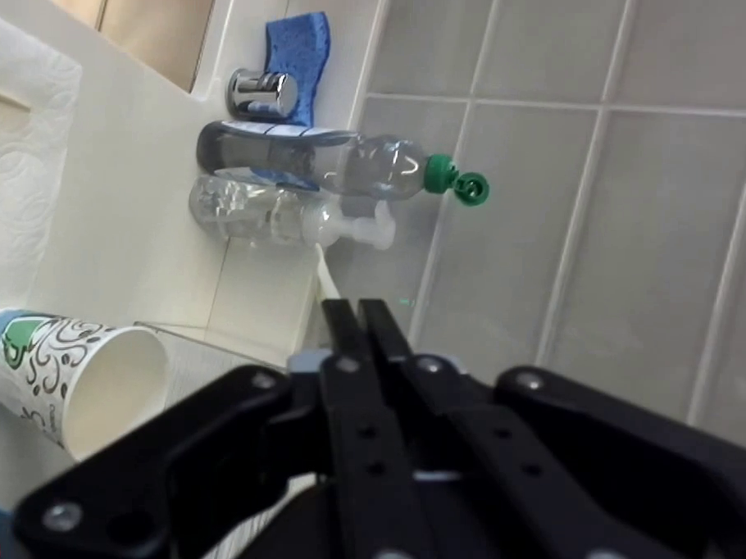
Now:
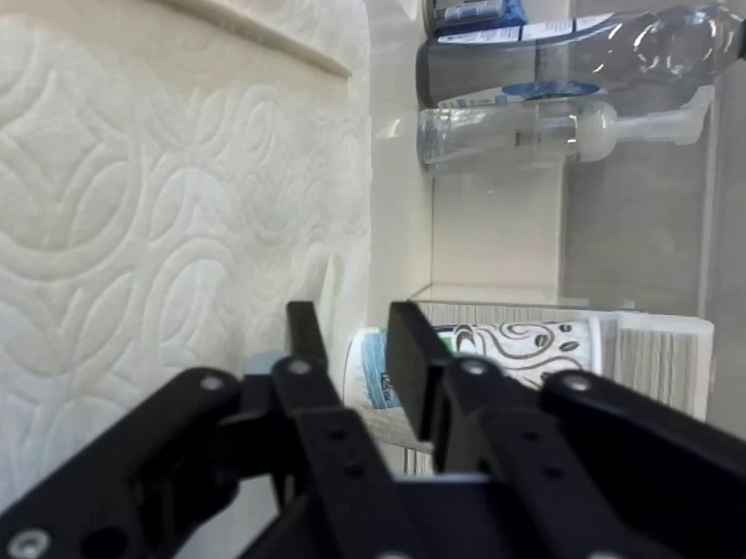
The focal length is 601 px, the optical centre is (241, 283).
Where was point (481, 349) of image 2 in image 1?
[57, 331]
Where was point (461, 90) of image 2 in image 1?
[232, 165]
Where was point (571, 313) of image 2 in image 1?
hidden
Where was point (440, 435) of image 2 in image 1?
on the gripper
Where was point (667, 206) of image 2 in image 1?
[388, 305]
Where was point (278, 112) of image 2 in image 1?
out of view
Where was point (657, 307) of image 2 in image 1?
hidden
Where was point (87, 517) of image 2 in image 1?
on the gripper
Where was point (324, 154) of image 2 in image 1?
out of view
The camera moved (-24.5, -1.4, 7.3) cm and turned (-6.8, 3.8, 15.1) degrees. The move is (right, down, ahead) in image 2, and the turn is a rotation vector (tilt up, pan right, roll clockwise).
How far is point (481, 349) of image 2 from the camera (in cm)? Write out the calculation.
Same point in image 1: (57, 331)
Lens distortion: small
Corrected for the turn = (57, 331) rotated by (6.8, -3.8, -15.1) degrees = (24, 313)
Shift in x = 24 - 481 = -457 px
Pixels from centre = 24 - 241 = -217 px
Depth = (focal length * move right - pixels from centre * move ahead) / shift = (601 * (-24.5) - (-217) * 7.3) / (-457) = (-14724.5 - (-1584.1)) / (-457) = -13140.4 / (-457) = 28.8 cm
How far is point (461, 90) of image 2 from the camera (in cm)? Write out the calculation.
Same point in image 1: (232, 165)
Lens distortion: small
Corrected for the turn = (232, 165) rotated by (6.8, -3.8, -15.1) degrees = (150, 101)
Shift in x = 150 - 461 = -311 px
Pixels from centre = 150 - 241 = -91 px
Depth = (focal length * move right - pixels from centre * move ahead) / shift = (601 * (-24.5) - (-91) * 7.3) / (-311) = (-14724.5 - (-664.3)) / (-311) = -14060.2 / (-311) = 45.2 cm
